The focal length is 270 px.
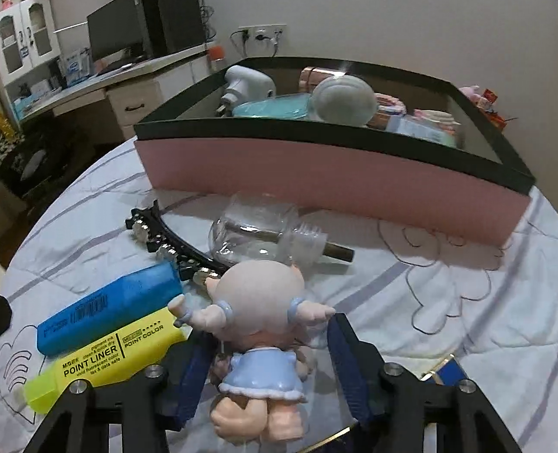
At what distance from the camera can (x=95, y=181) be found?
21.7 cm

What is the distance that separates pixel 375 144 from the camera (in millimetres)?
132

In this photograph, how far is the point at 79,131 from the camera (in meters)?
1.786

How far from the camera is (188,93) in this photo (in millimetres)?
222

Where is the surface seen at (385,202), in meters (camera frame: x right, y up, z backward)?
(0.065, 0.015, -0.153)

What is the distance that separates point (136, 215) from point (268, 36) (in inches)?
50.93

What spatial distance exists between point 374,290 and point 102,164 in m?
0.288

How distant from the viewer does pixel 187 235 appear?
160mm

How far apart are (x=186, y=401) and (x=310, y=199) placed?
0.443 ft

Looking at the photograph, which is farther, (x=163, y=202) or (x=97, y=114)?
(x=97, y=114)

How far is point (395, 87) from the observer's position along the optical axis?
28.3 cm

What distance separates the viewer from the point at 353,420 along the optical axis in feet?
0.273

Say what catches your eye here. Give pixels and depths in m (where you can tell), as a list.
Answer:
- clear glass bottle (263,233)
- black studded hair band (172,242)
- pink box (319,172): 0.154 m
- small doll (258,303): 0.094 m

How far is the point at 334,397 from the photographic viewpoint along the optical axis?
91mm

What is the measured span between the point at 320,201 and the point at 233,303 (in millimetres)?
97

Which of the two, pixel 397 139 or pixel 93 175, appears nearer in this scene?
pixel 397 139

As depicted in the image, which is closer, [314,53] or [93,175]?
[93,175]

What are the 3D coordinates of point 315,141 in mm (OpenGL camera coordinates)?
(20, 47, -141)
